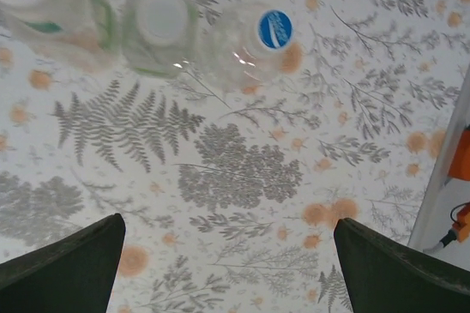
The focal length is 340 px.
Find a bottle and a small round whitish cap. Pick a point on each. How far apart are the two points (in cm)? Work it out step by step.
Bottle: pixel (260, 44), depth ≈ 22.5 cm
Small round whitish cap: pixel (160, 9), depth ≈ 20.8 cm
Offset across the image ≈ 6.5 cm
Depth offset = 22.5 - 20.8 = 1.7 cm
Distance = √(offset across the image² + depth offset²) = √(6.5² + 1.7²) = 6.7 cm
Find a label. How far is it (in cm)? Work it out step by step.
Location: (275, 24)
Edge pixels: (275, 10), (275, 48)
Span in the image = 48 - 10 = 38 px
Actual span ≈ 2.4 cm
Depth = focal length · actual span / span in the image = 340 · 2.4 / 38 = 21.5 cm
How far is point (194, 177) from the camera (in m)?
0.399
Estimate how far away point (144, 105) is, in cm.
36.9
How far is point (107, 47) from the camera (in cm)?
34.9
